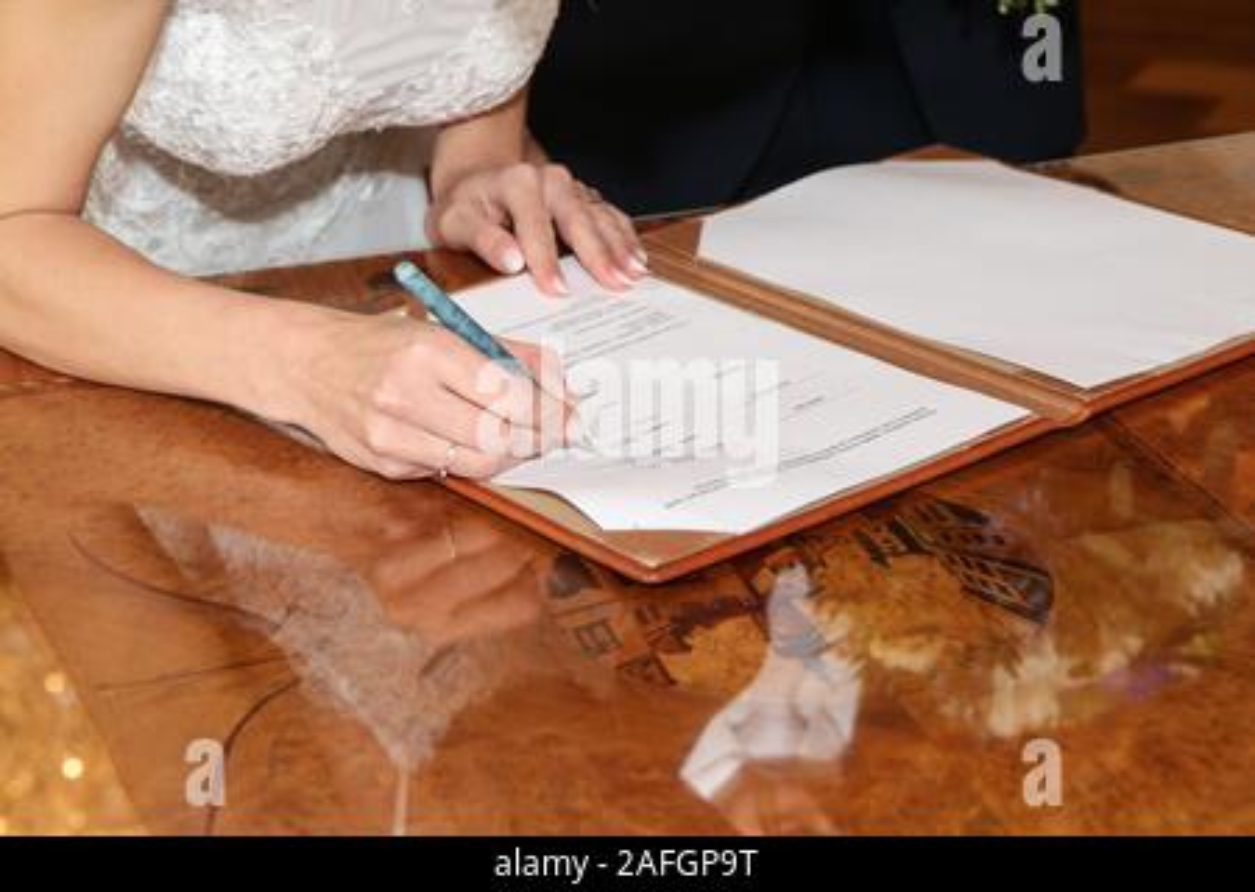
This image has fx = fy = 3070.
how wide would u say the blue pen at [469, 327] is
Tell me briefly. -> Around 0.01 meters across.
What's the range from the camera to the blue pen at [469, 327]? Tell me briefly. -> Depth: 1.57 meters.
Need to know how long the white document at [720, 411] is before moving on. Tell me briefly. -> It measures roughly 0.29 meters.
